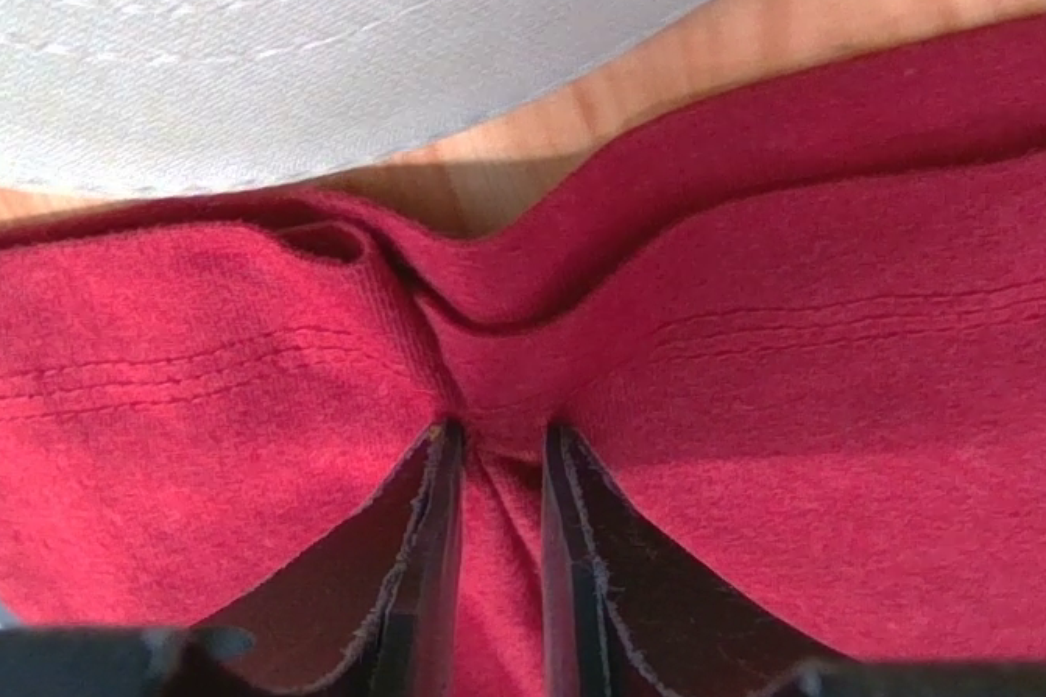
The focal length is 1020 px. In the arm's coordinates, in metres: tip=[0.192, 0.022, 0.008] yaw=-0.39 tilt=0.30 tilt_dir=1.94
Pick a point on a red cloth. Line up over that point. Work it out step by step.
Red cloth: pixel (993, 318)
Where the gripper would land: (500, 452)
Offset right in the image ≈ 0.059 m
Offset up in the image ≈ 0.034 m
Image right, in the arm's axes = (cos(yaw), sin(yaw)) = (cos(-0.39), sin(-0.39)) = (0.925, -0.380)
Image up, in the arm's axes = (-sin(yaw), cos(yaw)) = (0.380, 0.925)
Move = offset right × image right + offset up × image up = 0.059 × (0.925, -0.380) + 0.034 × (0.380, 0.925) = (0.067, 0.009) m
Goal = tip + move = (0.192, 0.022) + (0.067, 0.009) = (0.259, 0.031) m
Distance to move = √(0.067² + 0.009²) = 0.068 m
Lined up to begin with (within 0.02 m)? 0.068 ≥ 0.02, so no
